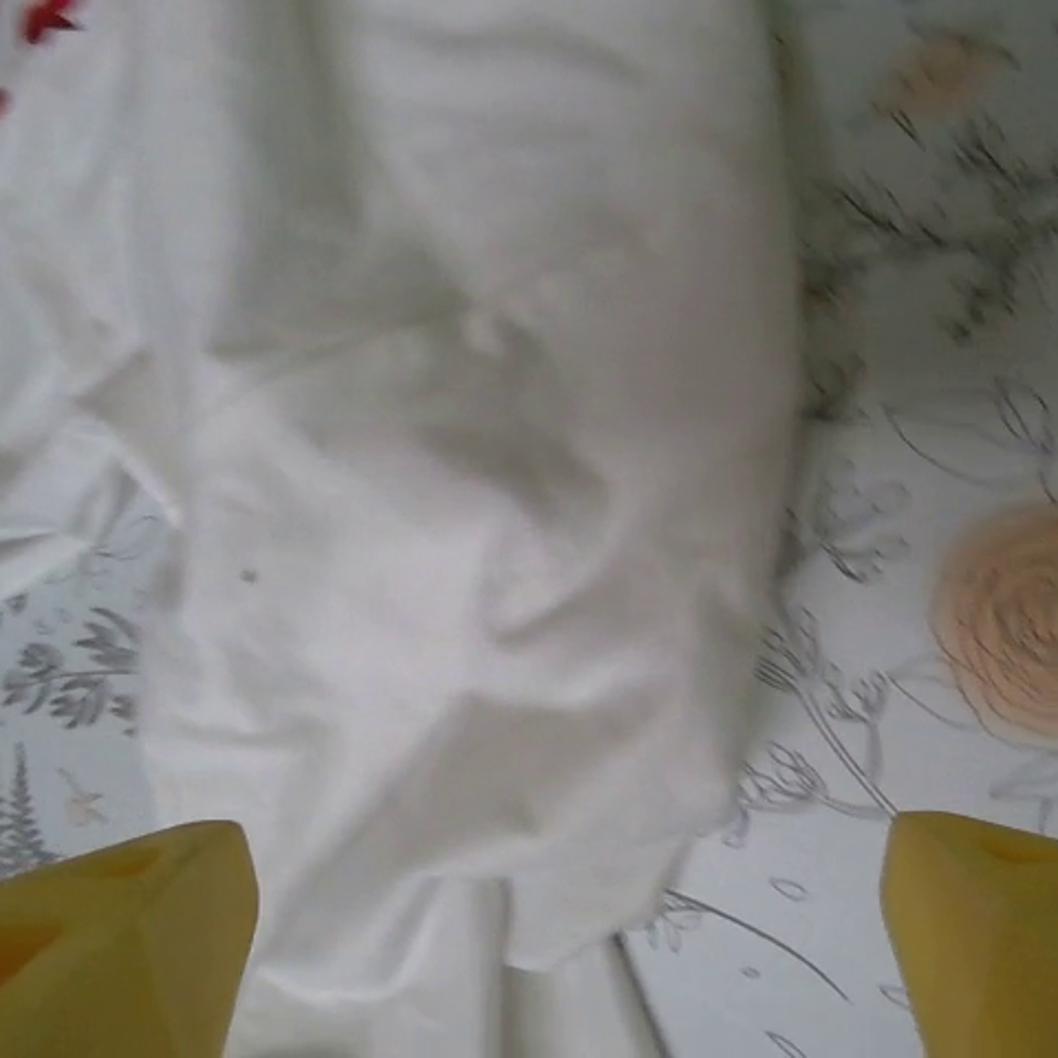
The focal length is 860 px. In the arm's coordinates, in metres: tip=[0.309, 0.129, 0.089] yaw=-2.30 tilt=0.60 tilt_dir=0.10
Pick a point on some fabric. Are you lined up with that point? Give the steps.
Fabric: pixel (468, 247)
Where the gripper would land if it went straight down: (744, 700)
Offset right in the image ≈ -0.057 m
Offset up in the image ≈ 0.090 m
Image right, in the arm's axes = (cos(yaw), sin(yaw)) = (cos(-2.30), sin(-2.30)) = (-0.666, -0.746)
Image up, in the arm's axes = (-sin(yaw), cos(yaw)) = (0.746, -0.666)
Move = offset right · image right + offset up · image up = -0.057 · (-0.666, -0.746) + 0.090 · (0.746, -0.666) = (0.105, -0.017) m
Goal = tip + move = (0.309, 0.129) + (0.105, -0.017) = (0.414, 0.112) m
Distance to move = √(0.105² + (-0.017)²) = 0.106 m
Lined up (within 0.02 m)? 0.106 ≥ 0.02, so no
